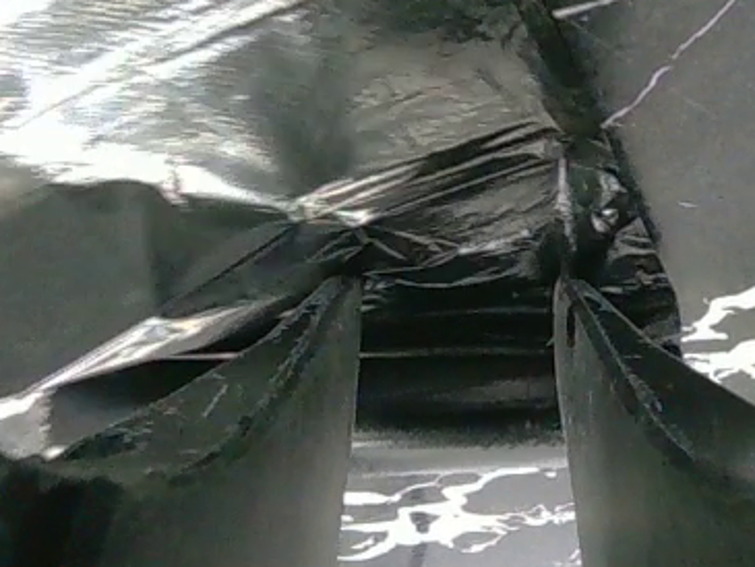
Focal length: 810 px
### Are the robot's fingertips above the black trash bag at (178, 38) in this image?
No.

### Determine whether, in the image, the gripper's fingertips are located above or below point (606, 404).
Above.

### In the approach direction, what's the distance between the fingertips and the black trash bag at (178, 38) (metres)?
0.009 m.

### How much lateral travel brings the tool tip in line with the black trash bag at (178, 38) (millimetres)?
39 mm left.

